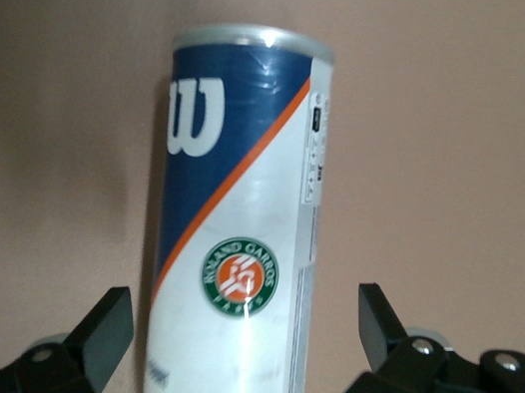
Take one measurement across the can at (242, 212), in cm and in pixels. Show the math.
Real span ≈ 6.7 cm
Edges: (162, 205), (317, 219)
Span in pixels = √((317 − 162)² + (219 − 205)²) = 156 px
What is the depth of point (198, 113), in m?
0.153
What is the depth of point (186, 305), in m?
0.153
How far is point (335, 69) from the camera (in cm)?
24.2
